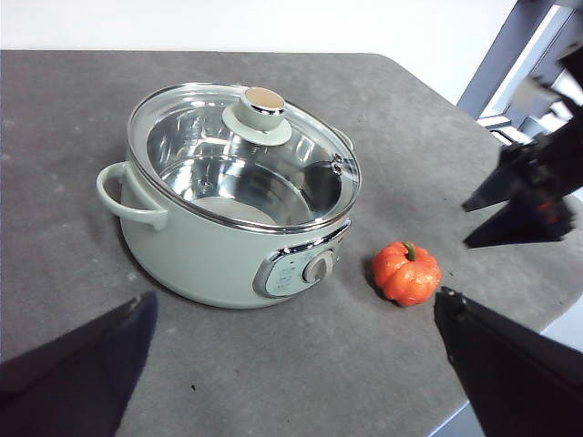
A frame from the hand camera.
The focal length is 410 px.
[request] Is the pumpkin near (406, 272) at a shallower depth than the spot at (508, 294)? Reply YES or NO.
[reply] YES.
[request] Is the pot near (209, 246) in excess of 60 centimetres from the lens? Reply YES or NO.
[reply] NO.
[request] Tell me how far into the scene the spot at (409, 42) sits, measured from the camera. In centimetres, please. No need to be exact. Don't use digits.
[reply] One hundred twenty-five centimetres.
[request] What's the depth of the spot at (28, 342) in this frame (centimetres)? No need to be exact. Don't use digits.
[reply] Thirty-six centimetres.
[request] Depth-wise, how much farther is the spot at (345, 328) than the spot at (294, 283) (centimetres)? No need to be exact. Don't use digits.
[reply] Six centimetres.
[request] The spot at (94, 171) or the spot at (339, 23), which one's closer?
[reply] The spot at (94, 171).
